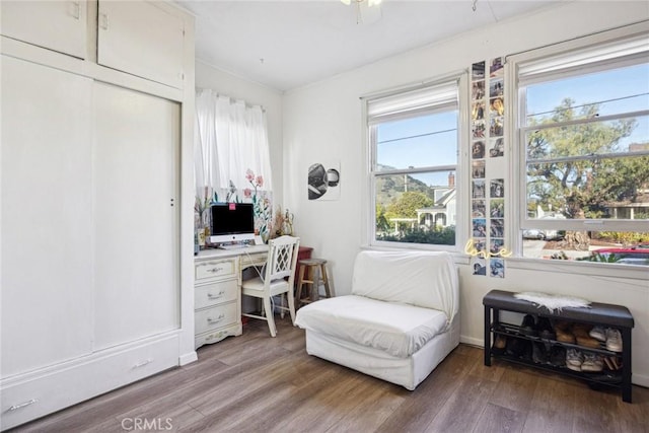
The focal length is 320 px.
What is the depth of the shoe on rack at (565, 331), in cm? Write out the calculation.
Edge pixels: (564, 321), (564, 343)
Actual span ≈ 15.2 cm
Span in the image = 343 - 321 = 22 px
Depth = focal length · actual span / span in the image = 320 · 15.2 / 22 = 221.1 cm
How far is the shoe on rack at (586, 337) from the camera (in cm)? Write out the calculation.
Edge pixels: (573, 325), (600, 347)
Actual span ≈ 24.1 cm
Span in the image = √((600 - 573)² + (347 - 325)²) = 35 px
Depth = focal length · actual span / span in the image = 320 · 24.1 / 35 = 220.3 cm
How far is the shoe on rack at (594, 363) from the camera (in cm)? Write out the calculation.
Edge pixels: (581, 364), (604, 364)
Actual span ≈ 15.5 cm
Span in the image = 604 - 581 = 23 px
Depth = focal length · actual span / span in the image = 320 · 15.5 / 23 = 215.7 cm
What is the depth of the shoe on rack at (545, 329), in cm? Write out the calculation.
Edge pixels: (546, 317), (546, 338)
Actual span ≈ 15.6 cm
Span in the image = 338 - 317 = 21 px
Depth = focal length · actual span / span in the image = 320 · 15.6 / 21 = 237.7 cm
